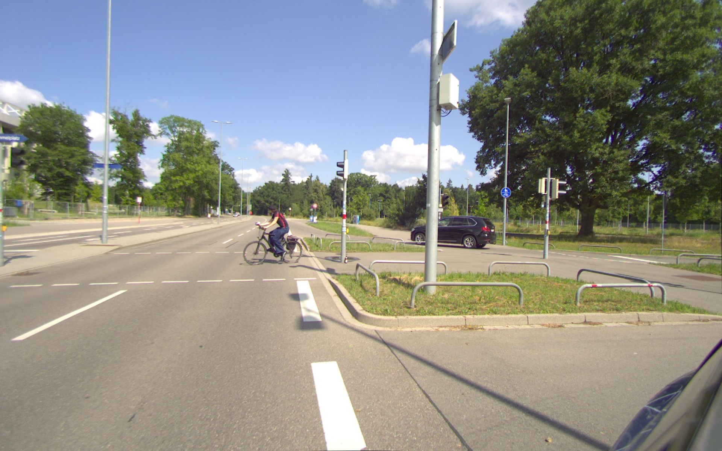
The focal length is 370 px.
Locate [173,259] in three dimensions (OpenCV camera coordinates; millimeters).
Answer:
(-5823, 1179, 11878)

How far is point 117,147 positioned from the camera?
70.5m

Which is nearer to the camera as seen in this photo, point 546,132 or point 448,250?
point 448,250

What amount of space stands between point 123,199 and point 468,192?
6513 cm

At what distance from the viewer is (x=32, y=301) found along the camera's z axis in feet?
19.8

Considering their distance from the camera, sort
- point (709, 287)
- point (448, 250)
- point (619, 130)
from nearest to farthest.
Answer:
point (709, 287) < point (448, 250) < point (619, 130)

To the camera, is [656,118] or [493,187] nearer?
[656,118]

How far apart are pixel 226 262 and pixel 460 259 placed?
7.78m

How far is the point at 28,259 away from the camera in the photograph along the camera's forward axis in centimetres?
1129

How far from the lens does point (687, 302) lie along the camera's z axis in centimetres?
685

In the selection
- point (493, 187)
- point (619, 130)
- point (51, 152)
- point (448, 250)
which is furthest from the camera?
point (51, 152)

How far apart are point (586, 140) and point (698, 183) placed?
8.00 metres

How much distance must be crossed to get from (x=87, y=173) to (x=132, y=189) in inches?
360

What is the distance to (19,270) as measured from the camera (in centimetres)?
954

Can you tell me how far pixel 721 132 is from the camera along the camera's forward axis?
26.5 meters

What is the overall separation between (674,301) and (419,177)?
112 feet

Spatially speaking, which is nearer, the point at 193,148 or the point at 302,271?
the point at 302,271

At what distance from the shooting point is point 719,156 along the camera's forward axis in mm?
23530

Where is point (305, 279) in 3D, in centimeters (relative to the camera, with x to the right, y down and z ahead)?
(-117, 128, 851)

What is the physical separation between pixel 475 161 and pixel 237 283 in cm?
2803

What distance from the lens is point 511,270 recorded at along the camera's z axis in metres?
10.7

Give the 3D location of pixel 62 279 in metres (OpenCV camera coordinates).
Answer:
(-6.51, 1.23, 8.28)

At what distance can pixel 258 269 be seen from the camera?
997 cm
